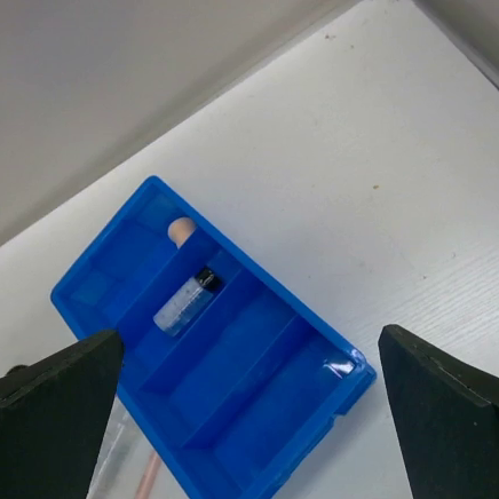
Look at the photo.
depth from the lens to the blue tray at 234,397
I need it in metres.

0.453 m

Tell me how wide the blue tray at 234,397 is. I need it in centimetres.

19.3 cm

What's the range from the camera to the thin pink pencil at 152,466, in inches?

20.0 in

